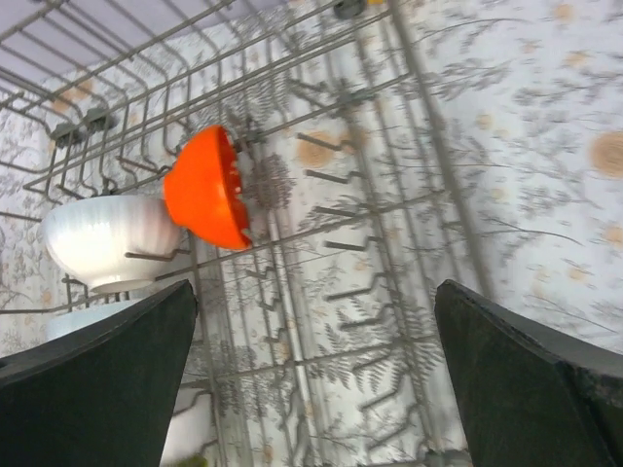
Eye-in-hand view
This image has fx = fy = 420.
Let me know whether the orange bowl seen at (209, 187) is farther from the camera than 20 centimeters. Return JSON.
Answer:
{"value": true}
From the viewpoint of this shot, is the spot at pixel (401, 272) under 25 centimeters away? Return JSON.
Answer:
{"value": false}
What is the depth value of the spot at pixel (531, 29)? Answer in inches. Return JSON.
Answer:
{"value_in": 14.8}
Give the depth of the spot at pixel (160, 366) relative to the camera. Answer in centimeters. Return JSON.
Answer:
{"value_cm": 11.6}
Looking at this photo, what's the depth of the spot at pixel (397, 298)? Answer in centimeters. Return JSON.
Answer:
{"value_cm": 37.8}
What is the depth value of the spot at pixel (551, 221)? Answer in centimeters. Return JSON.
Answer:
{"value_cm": 34.4}
